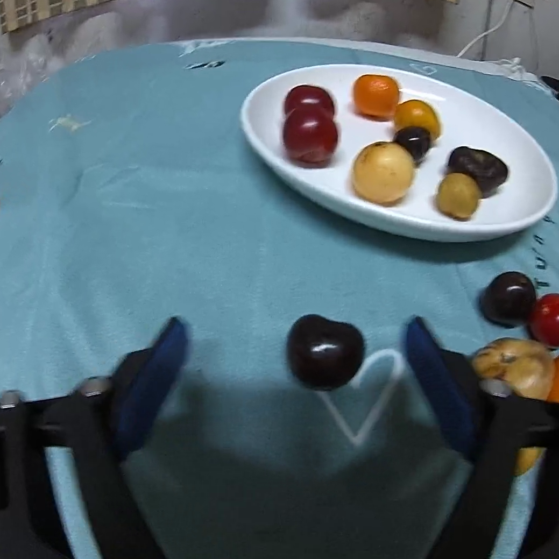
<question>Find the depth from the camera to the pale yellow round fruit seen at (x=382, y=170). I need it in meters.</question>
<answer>0.18 meters</answer>
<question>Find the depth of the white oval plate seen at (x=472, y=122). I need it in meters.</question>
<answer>0.29 meters</answer>
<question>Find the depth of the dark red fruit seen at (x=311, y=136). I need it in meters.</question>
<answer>0.20 meters</answer>
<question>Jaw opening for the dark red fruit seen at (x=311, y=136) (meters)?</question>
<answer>0.04 meters</answer>
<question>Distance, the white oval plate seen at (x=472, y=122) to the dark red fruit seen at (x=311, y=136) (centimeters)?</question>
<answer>20 centimeters</answer>
